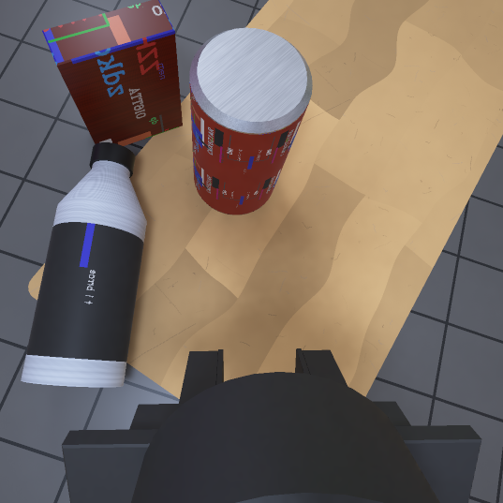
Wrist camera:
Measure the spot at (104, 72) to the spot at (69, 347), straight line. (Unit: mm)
167mm

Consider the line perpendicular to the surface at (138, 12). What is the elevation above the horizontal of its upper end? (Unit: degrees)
90 deg

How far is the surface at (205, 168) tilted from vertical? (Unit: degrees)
0 deg

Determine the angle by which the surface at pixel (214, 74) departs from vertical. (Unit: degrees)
90 deg

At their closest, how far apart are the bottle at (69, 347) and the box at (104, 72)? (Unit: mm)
14mm

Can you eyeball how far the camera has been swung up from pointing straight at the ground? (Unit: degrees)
18 deg

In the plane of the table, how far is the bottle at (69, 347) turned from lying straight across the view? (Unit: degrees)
86 deg

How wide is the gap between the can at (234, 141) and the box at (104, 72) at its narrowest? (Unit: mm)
31mm

